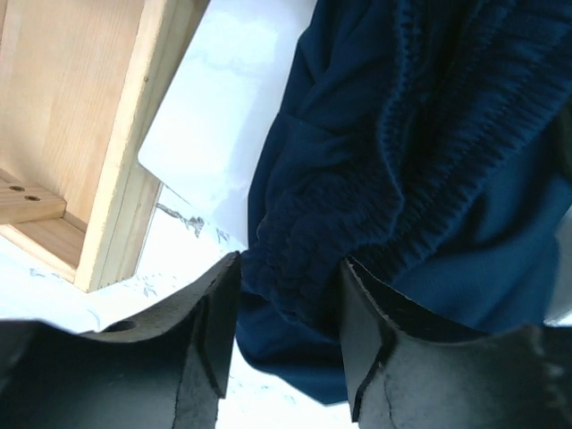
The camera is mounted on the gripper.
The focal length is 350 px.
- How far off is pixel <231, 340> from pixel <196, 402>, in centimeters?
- 4.4 centimeters
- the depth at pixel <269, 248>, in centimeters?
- 15.3 centimeters
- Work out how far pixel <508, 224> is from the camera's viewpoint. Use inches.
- 6.0 inches
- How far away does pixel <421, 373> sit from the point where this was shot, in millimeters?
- 53 millimeters
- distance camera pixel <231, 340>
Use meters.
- 0.122 meters
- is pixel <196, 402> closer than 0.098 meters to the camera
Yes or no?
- Yes
